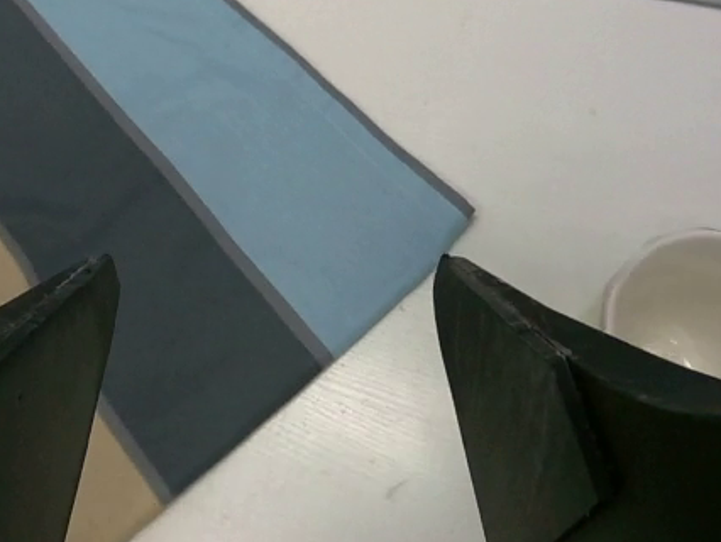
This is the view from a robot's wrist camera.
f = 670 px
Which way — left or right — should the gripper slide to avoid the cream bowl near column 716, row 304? left
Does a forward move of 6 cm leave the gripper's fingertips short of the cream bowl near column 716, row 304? no
